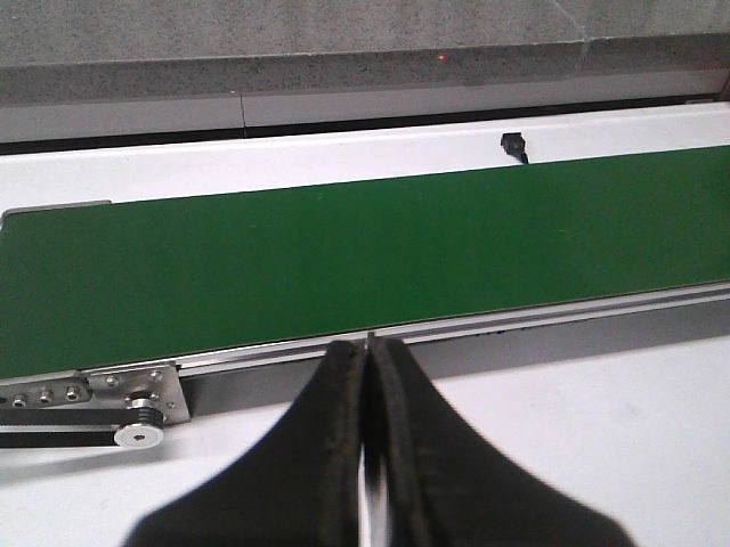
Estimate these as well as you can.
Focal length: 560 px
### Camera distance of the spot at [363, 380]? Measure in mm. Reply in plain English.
The range from the camera to the spot at [363, 380] is 103mm.

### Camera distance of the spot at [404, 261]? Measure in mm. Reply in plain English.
The range from the camera to the spot at [404, 261] is 396mm.

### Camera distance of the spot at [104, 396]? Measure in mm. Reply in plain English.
The range from the camera to the spot at [104, 396] is 337mm.

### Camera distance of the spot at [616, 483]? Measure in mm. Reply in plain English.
The range from the camera to the spot at [616, 483] is 359mm.

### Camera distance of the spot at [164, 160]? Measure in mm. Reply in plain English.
The range from the camera to the spot at [164, 160] is 584mm.

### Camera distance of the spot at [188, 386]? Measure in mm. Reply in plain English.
The range from the camera to the spot at [188, 386] is 381mm.

